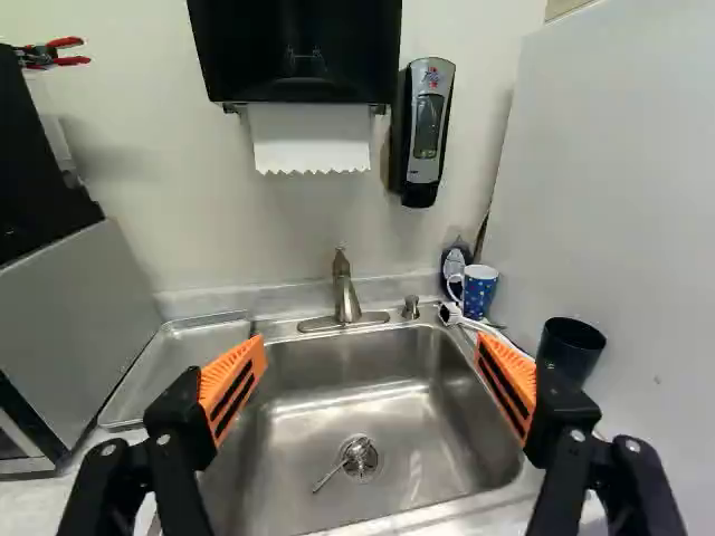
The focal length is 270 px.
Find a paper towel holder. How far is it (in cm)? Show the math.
Position in the image: (266, 50)
Opposite edges: (199, 56), (398, 56)
Apparent size = 398 − 199 = 199 px
True size ≈ 28.7 cm
Depth = focal length × true size / apparent size = 270 × 28.7 / 199 = 38.9 cm
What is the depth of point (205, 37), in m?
0.35
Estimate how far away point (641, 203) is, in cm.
37.4
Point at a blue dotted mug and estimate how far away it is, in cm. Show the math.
Position in the image: (480, 278)
Opposite edges: (447, 279), (492, 297)
Apparent size = √((492 − 447)² + (297 − 279)²) = 48 px
True size ≈ 12.9 cm
Depth = focal length × true size / apparent size = 270 × 12.9 / 48 = 72.6 cm
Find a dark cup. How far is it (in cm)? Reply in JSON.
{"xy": [560, 346], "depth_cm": 44.0}
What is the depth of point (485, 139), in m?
0.69
